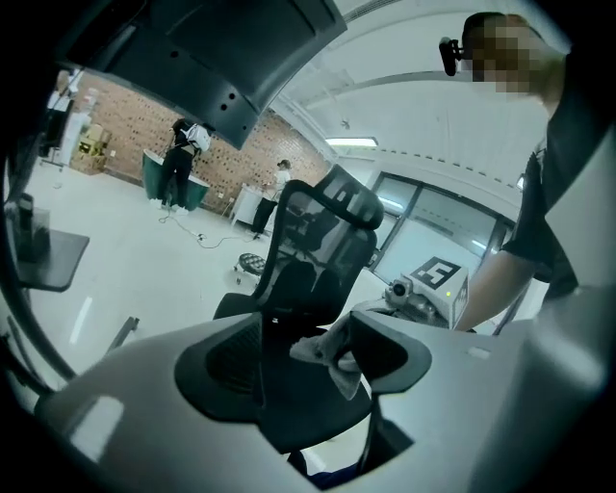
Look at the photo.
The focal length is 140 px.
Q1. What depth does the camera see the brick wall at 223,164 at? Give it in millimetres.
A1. 2459 millimetres.

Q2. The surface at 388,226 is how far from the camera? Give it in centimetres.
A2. 284.7 centimetres.

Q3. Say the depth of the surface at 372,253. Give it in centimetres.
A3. 70.3 centimetres.

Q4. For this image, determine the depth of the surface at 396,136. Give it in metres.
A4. 2.072 metres.

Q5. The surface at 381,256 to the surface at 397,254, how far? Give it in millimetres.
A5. 331 millimetres.

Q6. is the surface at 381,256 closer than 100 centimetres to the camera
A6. No.

